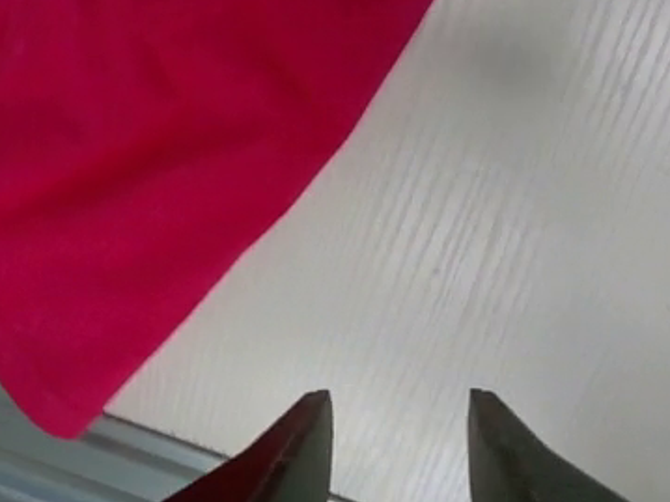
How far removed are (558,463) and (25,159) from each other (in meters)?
0.247

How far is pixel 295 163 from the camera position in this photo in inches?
10.57

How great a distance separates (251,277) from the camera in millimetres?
296

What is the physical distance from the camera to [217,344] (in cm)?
31.2

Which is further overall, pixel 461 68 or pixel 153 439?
pixel 153 439

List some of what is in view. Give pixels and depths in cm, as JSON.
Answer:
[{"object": "t-shirt", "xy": [86, 109], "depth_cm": 27.7}]

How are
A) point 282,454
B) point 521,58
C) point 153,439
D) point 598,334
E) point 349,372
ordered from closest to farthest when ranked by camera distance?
point 282,454, point 521,58, point 598,334, point 349,372, point 153,439

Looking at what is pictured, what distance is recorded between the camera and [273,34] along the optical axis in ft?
0.830

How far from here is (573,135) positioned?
0.246 meters

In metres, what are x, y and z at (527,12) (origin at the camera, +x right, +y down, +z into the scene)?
(0.062, -0.077, 0.237)

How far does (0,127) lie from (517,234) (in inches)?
7.65

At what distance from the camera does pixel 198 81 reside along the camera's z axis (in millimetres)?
264

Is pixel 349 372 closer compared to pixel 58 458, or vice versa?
pixel 349 372

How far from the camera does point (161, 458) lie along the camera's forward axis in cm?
34.2

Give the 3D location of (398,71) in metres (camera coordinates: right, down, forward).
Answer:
(0.022, -0.060, 0.254)

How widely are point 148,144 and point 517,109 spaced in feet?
0.435

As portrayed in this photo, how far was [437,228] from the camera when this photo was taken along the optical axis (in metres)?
0.270
